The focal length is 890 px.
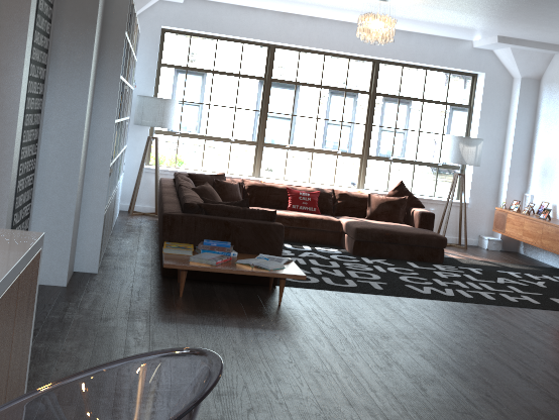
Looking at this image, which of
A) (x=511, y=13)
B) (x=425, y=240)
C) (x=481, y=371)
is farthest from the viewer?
(x=425, y=240)

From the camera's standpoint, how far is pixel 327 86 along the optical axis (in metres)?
13.0

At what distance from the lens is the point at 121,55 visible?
7475 millimetres

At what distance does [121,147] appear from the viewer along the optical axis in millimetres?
9977

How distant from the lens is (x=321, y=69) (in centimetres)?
1297

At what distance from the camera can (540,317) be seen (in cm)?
789

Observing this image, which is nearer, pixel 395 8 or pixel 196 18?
pixel 395 8

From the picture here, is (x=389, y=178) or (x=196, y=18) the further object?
(x=389, y=178)

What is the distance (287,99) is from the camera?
1291 cm

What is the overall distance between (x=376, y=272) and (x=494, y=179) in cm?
441

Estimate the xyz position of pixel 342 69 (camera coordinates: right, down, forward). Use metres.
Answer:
(0.92, -2.06, 13.00)

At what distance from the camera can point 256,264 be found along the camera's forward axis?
7176 millimetres

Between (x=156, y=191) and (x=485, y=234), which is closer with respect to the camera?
(x=156, y=191)

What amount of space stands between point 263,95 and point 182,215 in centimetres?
539

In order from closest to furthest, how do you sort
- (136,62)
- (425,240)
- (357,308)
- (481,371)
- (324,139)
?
(481,371) → (357,308) → (425,240) → (136,62) → (324,139)

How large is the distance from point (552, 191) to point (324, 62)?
3740 millimetres

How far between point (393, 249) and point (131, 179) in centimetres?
393

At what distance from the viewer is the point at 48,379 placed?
4673 millimetres

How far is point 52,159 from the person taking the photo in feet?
22.5

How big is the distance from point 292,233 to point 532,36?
4.11 m

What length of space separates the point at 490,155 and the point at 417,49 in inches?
75.9

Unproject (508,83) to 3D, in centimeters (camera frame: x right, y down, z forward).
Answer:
(338, -187, 1297)

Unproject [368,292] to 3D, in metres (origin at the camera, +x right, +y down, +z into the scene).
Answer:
(0.81, 0.75, 8.16)
